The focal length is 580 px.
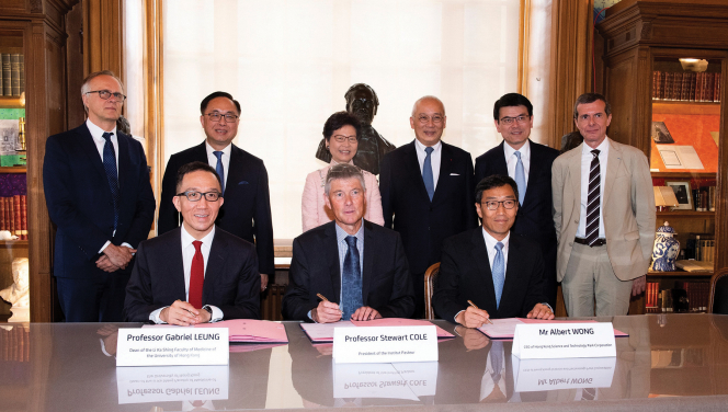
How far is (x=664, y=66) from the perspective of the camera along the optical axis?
402 centimetres

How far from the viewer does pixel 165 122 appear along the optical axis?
14.3 ft

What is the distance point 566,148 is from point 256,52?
2.39 metres

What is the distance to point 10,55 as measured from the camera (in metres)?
3.49

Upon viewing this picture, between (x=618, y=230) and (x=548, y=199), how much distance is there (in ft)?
1.26

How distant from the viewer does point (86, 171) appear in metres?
2.89

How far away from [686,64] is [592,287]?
6.65ft

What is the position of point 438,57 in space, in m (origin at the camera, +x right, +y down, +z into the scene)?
(0.59, -1.18, 4.59)

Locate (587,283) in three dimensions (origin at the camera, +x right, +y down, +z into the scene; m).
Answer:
(1.18, 0.41, 3.06)

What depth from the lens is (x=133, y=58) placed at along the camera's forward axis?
4.09 metres

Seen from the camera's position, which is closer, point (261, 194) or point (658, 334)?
point (658, 334)

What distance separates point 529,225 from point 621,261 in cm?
49

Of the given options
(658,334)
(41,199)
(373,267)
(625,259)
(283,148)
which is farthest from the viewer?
(283,148)

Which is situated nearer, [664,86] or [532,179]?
[532,179]

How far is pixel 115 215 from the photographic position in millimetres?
2920

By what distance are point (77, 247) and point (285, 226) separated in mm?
1848

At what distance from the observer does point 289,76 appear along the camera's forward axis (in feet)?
14.6

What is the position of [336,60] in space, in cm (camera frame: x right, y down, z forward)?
(-22, -113, 449)

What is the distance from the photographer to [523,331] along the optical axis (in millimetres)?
1521

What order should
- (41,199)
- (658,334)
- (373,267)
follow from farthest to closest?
(41,199) → (373,267) → (658,334)

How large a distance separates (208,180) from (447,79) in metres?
2.91

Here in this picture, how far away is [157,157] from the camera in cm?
434

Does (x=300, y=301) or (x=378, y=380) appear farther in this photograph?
(x=300, y=301)
